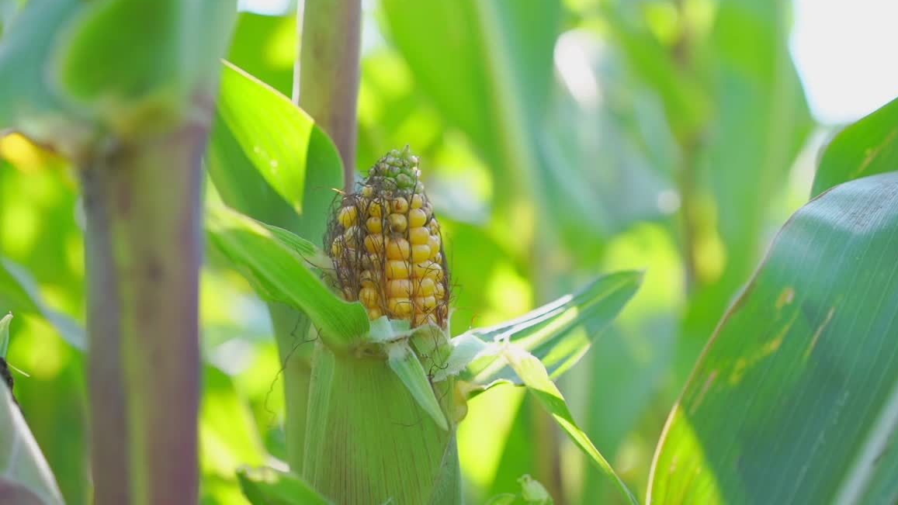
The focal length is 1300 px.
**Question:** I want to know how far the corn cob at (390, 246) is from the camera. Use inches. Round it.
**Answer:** 19 inches.

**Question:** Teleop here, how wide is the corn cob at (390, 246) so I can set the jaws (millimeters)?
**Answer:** 42 millimeters.

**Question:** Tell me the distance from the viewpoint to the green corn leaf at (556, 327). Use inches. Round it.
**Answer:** 20 inches.

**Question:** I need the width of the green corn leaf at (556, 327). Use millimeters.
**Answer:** 25 millimeters.

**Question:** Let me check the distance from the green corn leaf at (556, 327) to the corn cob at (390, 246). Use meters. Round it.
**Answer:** 0.07 meters.

